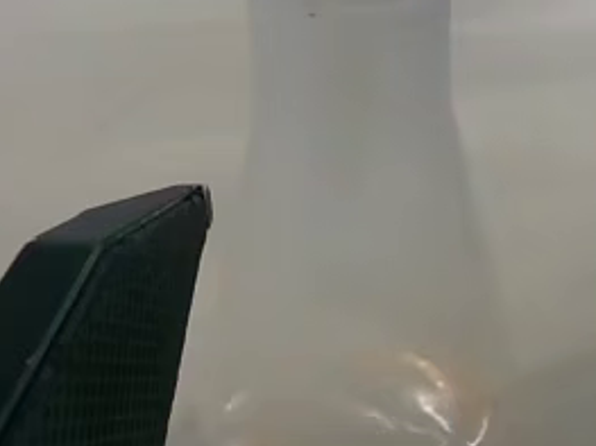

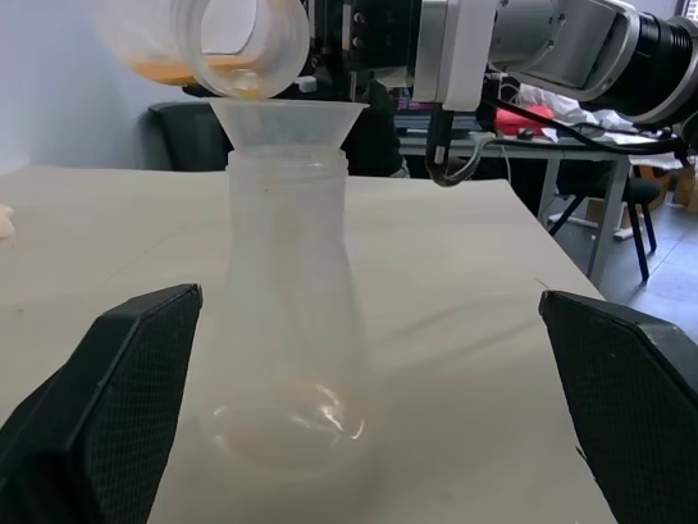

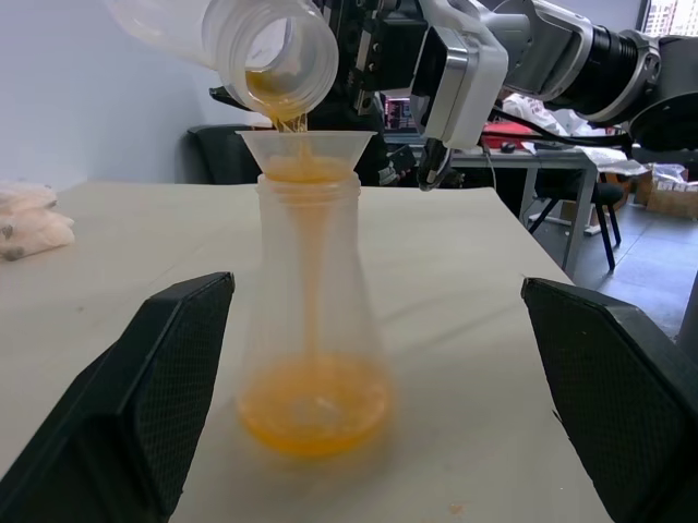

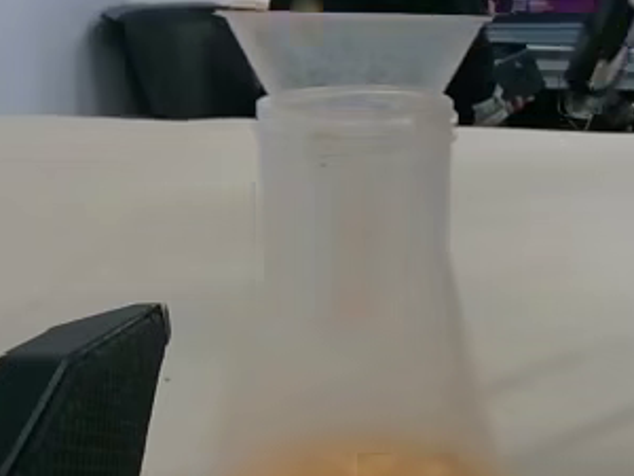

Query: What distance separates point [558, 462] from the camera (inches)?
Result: 10.7 inches
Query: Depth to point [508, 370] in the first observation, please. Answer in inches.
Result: 10.5 inches
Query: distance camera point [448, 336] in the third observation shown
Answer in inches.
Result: 12.2 inches
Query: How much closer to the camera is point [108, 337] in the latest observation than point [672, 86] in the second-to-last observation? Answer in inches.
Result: 7.4 inches
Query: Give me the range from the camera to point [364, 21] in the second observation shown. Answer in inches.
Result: 7.6 inches
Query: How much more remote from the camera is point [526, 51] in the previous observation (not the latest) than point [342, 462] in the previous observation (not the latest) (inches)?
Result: 2.1 inches
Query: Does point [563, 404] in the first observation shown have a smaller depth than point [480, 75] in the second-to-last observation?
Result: nope
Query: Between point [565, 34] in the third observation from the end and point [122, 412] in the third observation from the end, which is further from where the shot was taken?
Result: point [565, 34] in the third observation from the end
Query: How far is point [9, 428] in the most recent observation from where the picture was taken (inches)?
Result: 2.6 inches
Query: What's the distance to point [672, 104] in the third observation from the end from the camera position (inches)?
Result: 11.8 inches
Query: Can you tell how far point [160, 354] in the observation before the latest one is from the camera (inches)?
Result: 2.5 inches
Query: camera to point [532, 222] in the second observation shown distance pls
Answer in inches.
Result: 22.3 inches
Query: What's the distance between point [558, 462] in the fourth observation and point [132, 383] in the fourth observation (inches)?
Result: 8.6 inches
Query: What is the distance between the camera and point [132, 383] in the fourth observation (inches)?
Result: 3.5 inches
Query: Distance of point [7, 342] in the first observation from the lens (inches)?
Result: 2.7 inches
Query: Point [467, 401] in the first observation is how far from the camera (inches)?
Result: 10.0 inches
